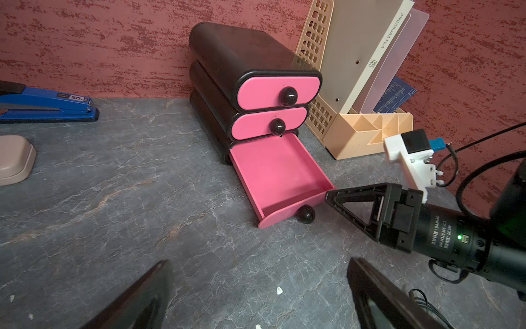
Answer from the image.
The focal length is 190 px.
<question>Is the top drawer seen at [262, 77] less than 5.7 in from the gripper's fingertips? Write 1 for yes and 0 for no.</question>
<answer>0</answer>
